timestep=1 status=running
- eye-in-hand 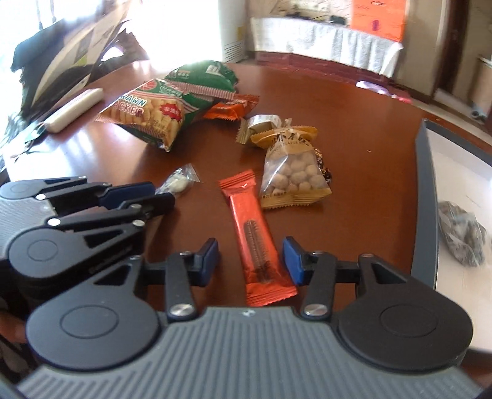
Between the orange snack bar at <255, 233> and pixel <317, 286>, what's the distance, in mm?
76 millimeters.
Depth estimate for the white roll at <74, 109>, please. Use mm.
343 millimeters.
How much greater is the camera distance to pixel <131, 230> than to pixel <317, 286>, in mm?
52 millimeters.
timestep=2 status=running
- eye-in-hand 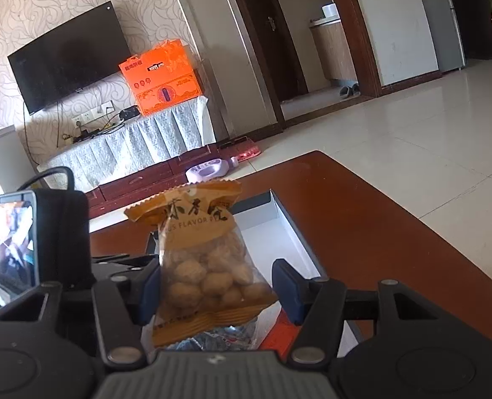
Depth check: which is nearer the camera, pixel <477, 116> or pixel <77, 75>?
Pixel <477, 116>.
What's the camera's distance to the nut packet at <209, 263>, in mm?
137 millimeters.
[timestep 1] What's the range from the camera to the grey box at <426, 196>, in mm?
184 millimeters.
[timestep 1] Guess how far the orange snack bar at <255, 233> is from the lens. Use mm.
143 millimeters.
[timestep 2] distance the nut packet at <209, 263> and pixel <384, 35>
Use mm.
3028 millimeters.
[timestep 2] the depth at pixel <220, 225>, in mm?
147 millimeters.
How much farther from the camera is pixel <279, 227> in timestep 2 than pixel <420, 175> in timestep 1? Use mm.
166 millimeters.
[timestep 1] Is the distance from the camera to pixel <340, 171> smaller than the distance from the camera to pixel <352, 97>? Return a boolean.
True
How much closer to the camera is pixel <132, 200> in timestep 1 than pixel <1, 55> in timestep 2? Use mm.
1696 millimeters.
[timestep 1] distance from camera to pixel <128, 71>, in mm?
587 millimeters.
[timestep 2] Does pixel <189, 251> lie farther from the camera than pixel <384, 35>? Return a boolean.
False
